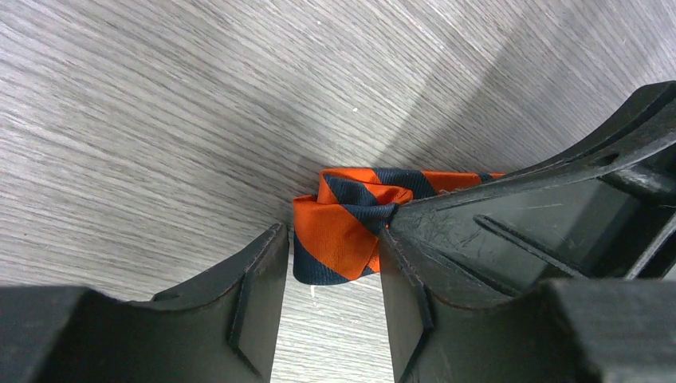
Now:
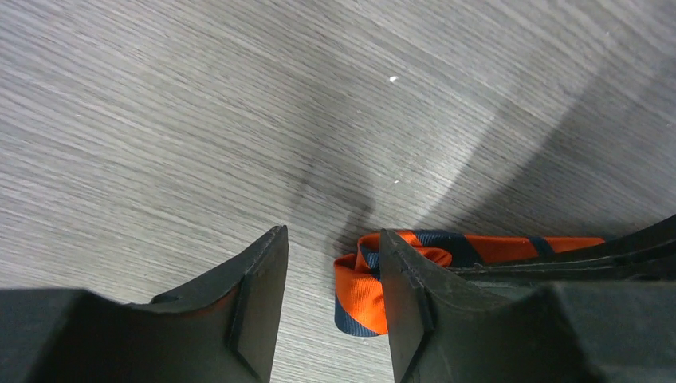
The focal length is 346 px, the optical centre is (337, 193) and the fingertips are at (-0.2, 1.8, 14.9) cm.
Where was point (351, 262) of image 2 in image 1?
[311, 198]
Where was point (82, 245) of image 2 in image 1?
out of view
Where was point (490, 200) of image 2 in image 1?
[441, 136]
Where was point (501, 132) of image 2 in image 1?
[449, 64]
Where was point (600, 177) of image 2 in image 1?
[525, 117]
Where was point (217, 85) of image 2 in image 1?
out of view
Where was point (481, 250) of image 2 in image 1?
[436, 186]
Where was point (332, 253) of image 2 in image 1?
[287, 196]
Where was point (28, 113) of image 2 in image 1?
out of view
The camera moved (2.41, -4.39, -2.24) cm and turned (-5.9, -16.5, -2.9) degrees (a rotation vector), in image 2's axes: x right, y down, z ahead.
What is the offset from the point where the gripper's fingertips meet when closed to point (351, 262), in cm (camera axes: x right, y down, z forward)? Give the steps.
Same point in image 1: (311, 198)
Lens distortion: small
With the camera's turn undone = (311, 198) rotated by (5.9, 16.5, 2.9) degrees = (413, 163)
Shift in y = 163 - 262 = -99 px
Pixels from centre = 163 - 193 = -30 px
Depth = (focal length * move down - pixels from centre * move ahead) / shift = (346 * (-4.39) - (-30) * (-2.24)) / (-99) = (-1518.94 - 67.2) / (-99) = -1586.14 / (-99) = 16.0 cm
Right of the camera = (x - centre x) * depth / focal length = (351 - 337) * 16.0 / 346 = 0.6 cm
Down from the camera = (y - centre y) * depth / focal length = (262 - 193) * 16.0 / 346 = 3.2 cm
From the fingertips = (right, down, depth) - fingertips = (0.6, 3.2, 16.0) - (-0.2, 1.8, 14.9) = (0.8, 1.4, 1.1) cm
Between the fingers? maybe
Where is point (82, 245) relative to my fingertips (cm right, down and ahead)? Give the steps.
Same point in image 1: out of view, so can't triangulate
Depth ≈ 15.7 cm
Right of the camera ≈ -11.8 cm
Down from the camera ≈ 2.4 cm
From the fingertips = (right, down, depth) - fingertips = (-11.8, 2.4, 15.7) - (-0.2, 1.8, 14.9) = (-11.6, 0.6, 0.8) cm
Between the fingers? no
